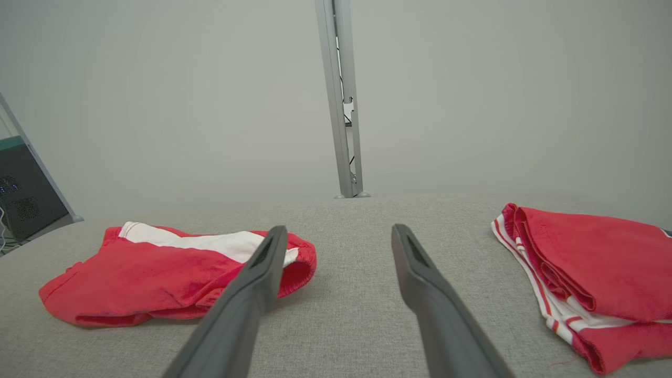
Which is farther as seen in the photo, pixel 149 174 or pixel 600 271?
pixel 149 174

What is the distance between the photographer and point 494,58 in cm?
57.5

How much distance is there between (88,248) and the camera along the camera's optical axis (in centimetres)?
39.7

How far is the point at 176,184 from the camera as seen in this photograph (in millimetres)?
814

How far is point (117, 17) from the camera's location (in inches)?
23.88

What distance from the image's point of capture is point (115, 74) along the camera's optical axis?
0.672 metres

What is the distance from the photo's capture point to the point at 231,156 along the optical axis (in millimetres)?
751

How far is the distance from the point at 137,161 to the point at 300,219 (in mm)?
701

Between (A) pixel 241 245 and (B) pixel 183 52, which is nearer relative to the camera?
(A) pixel 241 245

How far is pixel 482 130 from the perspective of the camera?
2.133 ft

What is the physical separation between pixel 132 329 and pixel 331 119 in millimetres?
589

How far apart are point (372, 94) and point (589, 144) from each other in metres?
0.563

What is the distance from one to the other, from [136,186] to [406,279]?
1.011 m

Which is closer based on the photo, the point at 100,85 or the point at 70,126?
the point at 100,85

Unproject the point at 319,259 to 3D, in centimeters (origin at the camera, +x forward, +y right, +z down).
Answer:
(29.7, -1.8, 5.7)

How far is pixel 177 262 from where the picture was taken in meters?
0.245

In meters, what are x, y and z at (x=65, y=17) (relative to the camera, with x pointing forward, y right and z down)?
(0.612, -0.691, -0.490)

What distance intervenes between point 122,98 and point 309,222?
717 mm

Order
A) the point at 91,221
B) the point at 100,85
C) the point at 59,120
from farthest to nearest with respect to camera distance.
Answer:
the point at 59,120
the point at 100,85
the point at 91,221

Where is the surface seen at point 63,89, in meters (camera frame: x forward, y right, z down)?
(0.700, -0.777, -0.340)

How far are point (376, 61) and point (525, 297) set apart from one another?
0.582 m

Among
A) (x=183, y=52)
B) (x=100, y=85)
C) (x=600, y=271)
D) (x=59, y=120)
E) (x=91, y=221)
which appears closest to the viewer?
(x=600, y=271)

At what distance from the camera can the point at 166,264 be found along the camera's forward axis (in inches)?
9.77
